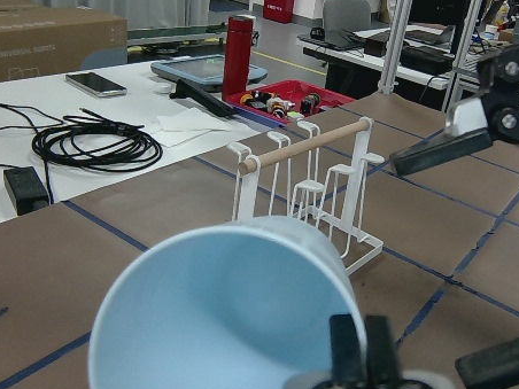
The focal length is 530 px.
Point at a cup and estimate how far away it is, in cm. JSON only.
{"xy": [217, 314], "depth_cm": 20.9}
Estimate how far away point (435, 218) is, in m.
0.860
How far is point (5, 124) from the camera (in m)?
1.077
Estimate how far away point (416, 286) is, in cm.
68.5
